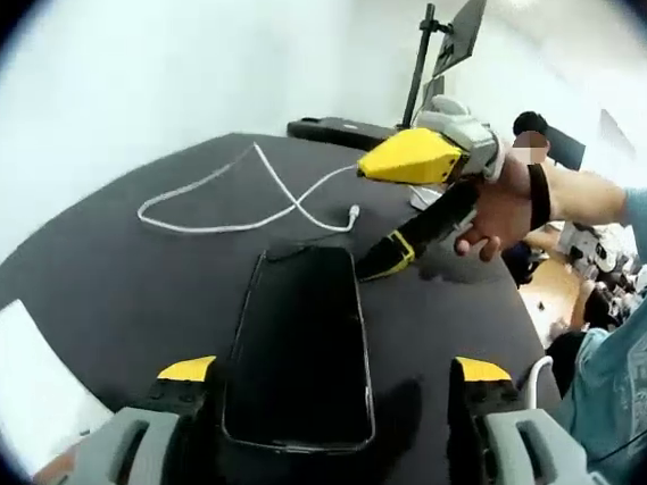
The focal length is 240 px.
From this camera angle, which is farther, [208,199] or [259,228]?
[208,199]

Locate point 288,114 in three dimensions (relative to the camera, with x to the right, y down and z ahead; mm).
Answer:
(-183, -657, 1100)

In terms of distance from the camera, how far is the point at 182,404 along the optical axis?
0.061 m

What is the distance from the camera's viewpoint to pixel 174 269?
0.563 ft

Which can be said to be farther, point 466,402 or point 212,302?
point 212,302

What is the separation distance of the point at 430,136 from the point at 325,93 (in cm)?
175.8

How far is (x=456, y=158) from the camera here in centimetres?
11.5

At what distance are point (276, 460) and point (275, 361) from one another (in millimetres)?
56

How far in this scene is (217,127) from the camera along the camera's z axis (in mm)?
633

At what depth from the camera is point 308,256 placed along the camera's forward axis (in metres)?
0.204

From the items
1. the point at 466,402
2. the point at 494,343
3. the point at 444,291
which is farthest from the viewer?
the point at 444,291

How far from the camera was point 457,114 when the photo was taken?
178 mm

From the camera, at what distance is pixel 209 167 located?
399mm

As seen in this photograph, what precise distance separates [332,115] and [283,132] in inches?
40.22

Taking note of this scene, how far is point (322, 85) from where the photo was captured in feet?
4.627

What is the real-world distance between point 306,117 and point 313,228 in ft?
4.282

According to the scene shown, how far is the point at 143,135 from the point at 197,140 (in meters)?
0.201

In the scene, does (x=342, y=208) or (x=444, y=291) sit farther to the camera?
(x=342, y=208)

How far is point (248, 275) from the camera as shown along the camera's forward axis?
0.599ft

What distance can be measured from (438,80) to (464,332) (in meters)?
0.840

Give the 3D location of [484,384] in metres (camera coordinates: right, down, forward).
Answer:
(0.065, 0.057, 0.069)

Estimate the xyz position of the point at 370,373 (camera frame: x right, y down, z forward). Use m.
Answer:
(0.027, 0.077, 0.126)

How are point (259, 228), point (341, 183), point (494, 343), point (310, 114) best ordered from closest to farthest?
point (494, 343) → point (259, 228) → point (341, 183) → point (310, 114)
